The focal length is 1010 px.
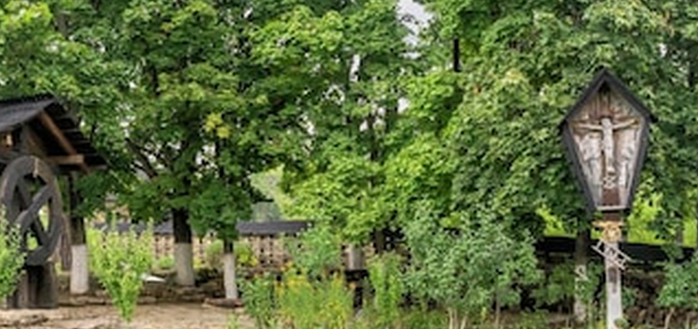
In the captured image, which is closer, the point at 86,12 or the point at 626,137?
the point at 626,137

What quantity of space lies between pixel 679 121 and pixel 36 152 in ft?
34.2

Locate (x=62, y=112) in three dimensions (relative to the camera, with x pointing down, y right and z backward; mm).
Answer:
(-836, -4629, -17256)

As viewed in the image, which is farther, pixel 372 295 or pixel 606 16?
pixel 372 295

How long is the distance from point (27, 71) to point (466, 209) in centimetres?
826

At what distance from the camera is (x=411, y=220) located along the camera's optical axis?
16962 mm

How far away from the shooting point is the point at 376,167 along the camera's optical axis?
17.8m

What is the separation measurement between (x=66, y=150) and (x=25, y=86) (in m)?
1.83

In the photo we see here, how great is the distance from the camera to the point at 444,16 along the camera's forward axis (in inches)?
699

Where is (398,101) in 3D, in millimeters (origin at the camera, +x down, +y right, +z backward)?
(-1173, 936, -18962)

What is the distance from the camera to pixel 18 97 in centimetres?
1782

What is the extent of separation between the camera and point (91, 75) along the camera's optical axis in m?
19.0

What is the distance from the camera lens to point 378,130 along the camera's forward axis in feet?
63.1

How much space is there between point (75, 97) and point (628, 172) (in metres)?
9.93

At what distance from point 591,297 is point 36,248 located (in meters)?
8.88

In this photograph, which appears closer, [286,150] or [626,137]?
[626,137]

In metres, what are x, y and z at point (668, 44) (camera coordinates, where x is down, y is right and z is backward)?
(-1.95, 5.17, -15.87)

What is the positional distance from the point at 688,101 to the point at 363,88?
19.6 feet

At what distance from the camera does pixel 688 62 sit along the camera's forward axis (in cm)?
1607

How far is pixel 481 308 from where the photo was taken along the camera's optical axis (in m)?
15.5

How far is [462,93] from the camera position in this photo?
17.5 meters
